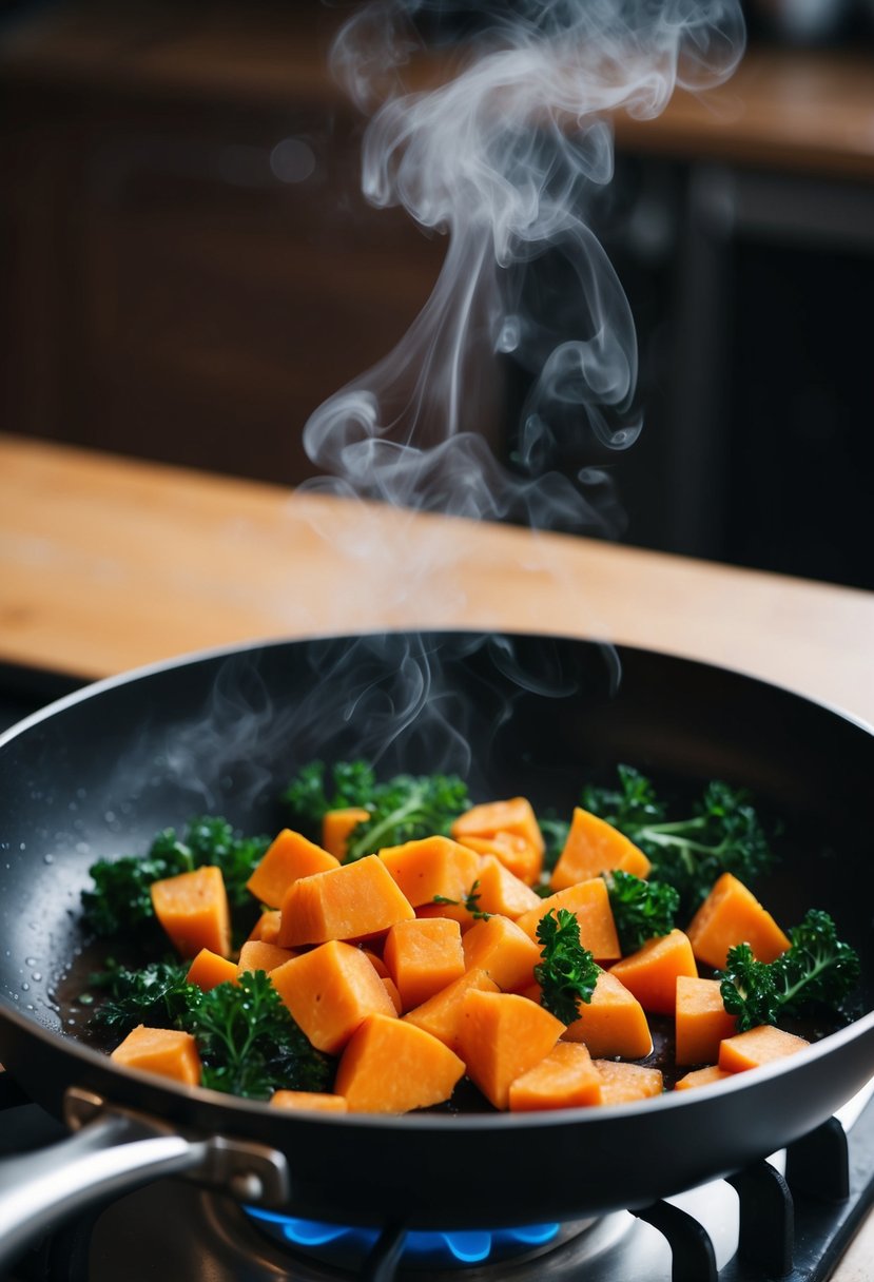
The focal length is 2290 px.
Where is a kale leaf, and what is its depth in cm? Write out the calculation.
Pixel: (687, 837)
Edge pixels: (582, 794), (769, 866)
Apparent size = sqrt((769 - 582)**2 + (866 - 794)**2) = 200 px
True size ~ 6.8 cm
Distance = focal length * true size / apparent size = 2290 * 6.8 / 200 = 77.9 cm
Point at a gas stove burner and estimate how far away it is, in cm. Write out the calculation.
Pixel: (414, 1242)
Edge pixels: (260, 1229), (586, 1227)
Apparent size = sqrt((586 - 260)**2 + (1229 - 1227)**2) = 326 px
True size ~ 9.2 cm
Distance = focal length * true size / apparent size = 2290 * 9.2 / 326 = 64.6 cm
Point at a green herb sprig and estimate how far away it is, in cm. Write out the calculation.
Pixel: (791, 975)
Edge pixels: (723, 1003), (854, 949)
Apparent size = sqrt((854 - 723)**2 + (1003 - 949)**2) = 142 px
True size ~ 4.4 cm
Distance = focal length * true size / apparent size = 2290 * 4.4 / 142 = 71.0 cm
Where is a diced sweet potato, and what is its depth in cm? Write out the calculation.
Pixel: (343, 904)
Edge pixels: (279, 924), (399, 889)
Apparent size = sqrt((399 - 279)**2 + (924 - 889)**2) = 125 px
True size ~ 3.8 cm
Distance = focal length * true size / apparent size = 2290 * 3.8 / 125 = 69.6 cm
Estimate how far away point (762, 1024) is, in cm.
69.1
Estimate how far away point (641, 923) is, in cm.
73.1
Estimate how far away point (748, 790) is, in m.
0.804
